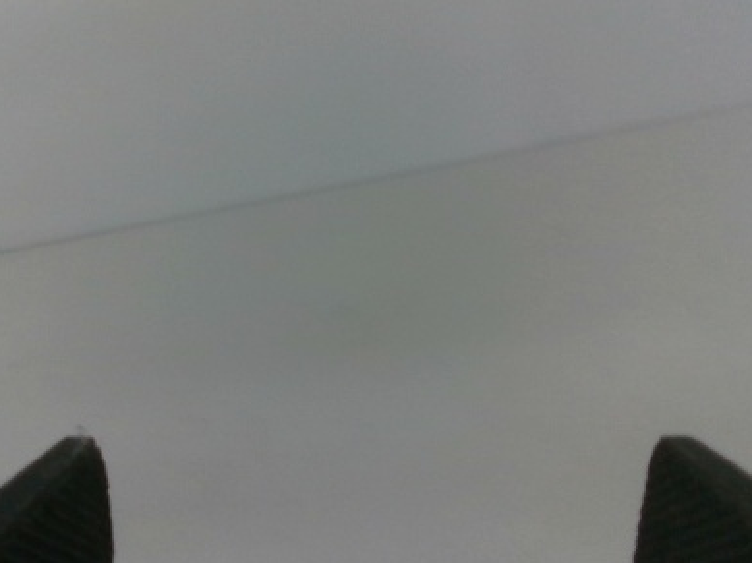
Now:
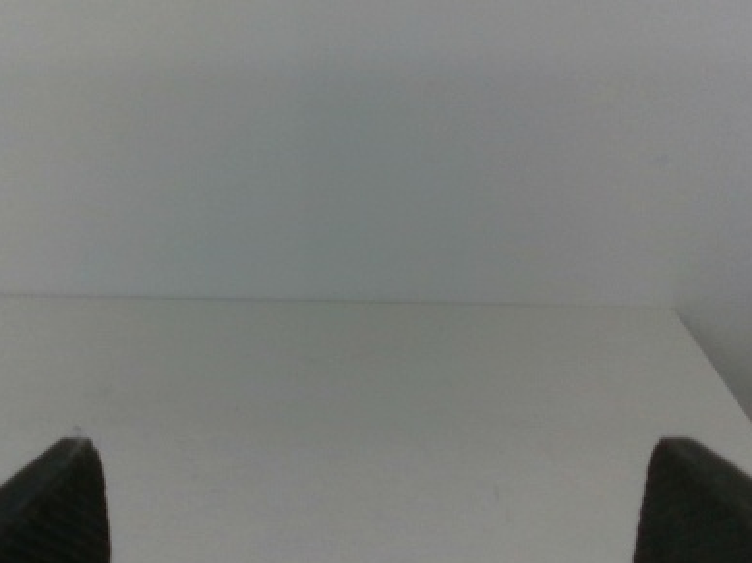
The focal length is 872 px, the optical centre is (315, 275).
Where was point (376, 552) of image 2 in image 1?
hidden
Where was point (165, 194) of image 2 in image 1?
[350, 79]
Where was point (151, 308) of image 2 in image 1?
[365, 202]
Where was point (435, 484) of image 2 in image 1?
[747, 374]
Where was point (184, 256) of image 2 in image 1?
[385, 138]
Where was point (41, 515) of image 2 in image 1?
on the gripper
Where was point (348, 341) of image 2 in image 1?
[593, 197]
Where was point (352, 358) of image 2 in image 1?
[604, 220]
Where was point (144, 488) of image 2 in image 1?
[419, 431]
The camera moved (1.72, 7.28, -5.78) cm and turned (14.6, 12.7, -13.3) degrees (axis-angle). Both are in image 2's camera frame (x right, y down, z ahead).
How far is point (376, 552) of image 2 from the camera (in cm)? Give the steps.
Same point in image 1: hidden, so can't triangulate
Depth by eye ≈ 41.6 cm
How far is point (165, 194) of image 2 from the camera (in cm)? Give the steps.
Same point in image 1: (350, 79)
Lens distortion: small
Corrected for the turn = (350, 79) rotated by (-14.6, -12.7, 13.3) degrees = (175, 293)
Parallax in y = 293 − 194 = 99 px
Pixels from centre = 293 − 275 = 18 px
Depth = (focal length × move down − pixels from centre × move ahead) / parallax = (872 × 7.28 − 18 × (-5.78)) / 99 = (6348.16 − (-104.04)) / 99 = 6452.2 / 99 = 65.2 cm
